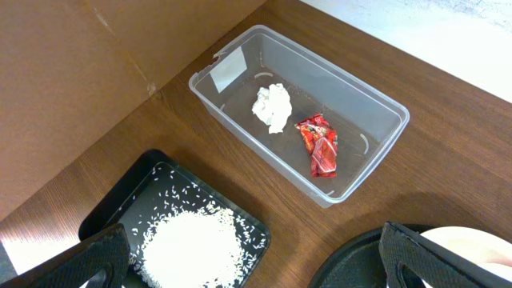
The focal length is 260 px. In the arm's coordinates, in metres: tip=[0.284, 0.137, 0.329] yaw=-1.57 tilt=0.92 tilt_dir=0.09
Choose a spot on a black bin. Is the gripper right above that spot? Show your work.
Black bin: at (112, 212)
Going straight down, the gripper lands at: (279, 265)
Offset right in the image: about -0.287 m
Offset up in the image: about 0.079 m
Image right, in the arm's axes = (cos(yaw), sin(yaw)) = (cos(-1.57), sin(-1.57)) = (0.001, -1.000)
Image up, in the arm's axes = (-sin(yaw), cos(yaw)) = (1.000, 0.001)
Move = offset right * image right + offset up * image up = -0.287 * (0.001, -1.000) + 0.079 * (1.000, 0.001) = (0.079, 0.287) m
Goal = tip + move = (0.284, 0.137) + (0.079, 0.287) = (0.363, 0.424) m
Length of the move = sqrt(0.079^2 + 0.287^2) = 0.298 m
Lined up (within 0.02 m)? 0.298 >= 0.02, so no
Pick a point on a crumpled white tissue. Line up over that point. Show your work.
Crumpled white tissue: at (273, 107)
Going straight down, the gripper lands at: (279, 265)
Offset right in the image: about -0.004 m
Offset up in the image: about 0.260 m
Image right, in the arm's axes = (cos(yaw), sin(yaw)) = (cos(-1.57), sin(-1.57)) = (0.001, -1.000)
Image up, in the arm's axes = (-sin(yaw), cos(yaw)) = (1.000, 0.001)
Move = offset right * image right + offset up * image up = -0.004 * (0.001, -1.000) + 0.260 * (1.000, 0.001) = (0.260, 0.004) m
Goal = tip + move = (0.284, 0.137) + (0.260, 0.004) = (0.544, 0.141) m
Length of the move = sqrt(0.260^2 + 0.004^2) = 0.260 m
Lined up before the move (within 0.02 m)? 0.260 >= 0.02, so no
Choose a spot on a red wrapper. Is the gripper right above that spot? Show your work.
Red wrapper: at (318, 144)
Going straight down, the gripper lands at: (279, 265)
Offset right in the image: about 0.070 m
Offset up in the image: about 0.187 m
Image right, in the arm's axes = (cos(yaw), sin(yaw)) = (cos(-1.57), sin(-1.57)) = (0.001, -1.000)
Image up, in the arm's axes = (-sin(yaw), cos(yaw)) = (1.000, 0.001)
Move = offset right * image right + offset up * image up = 0.070 * (0.001, -1.000) + 0.187 * (1.000, 0.001) = (0.187, -0.070) m
Goal = tip + move = (0.284, 0.137) + (0.187, -0.070) = (0.471, 0.067) m
Length of the move = sqrt(0.187^2 + (-0.070)^2) = 0.200 m
Lined up (within 0.02 m)? 0.200 >= 0.02, so no
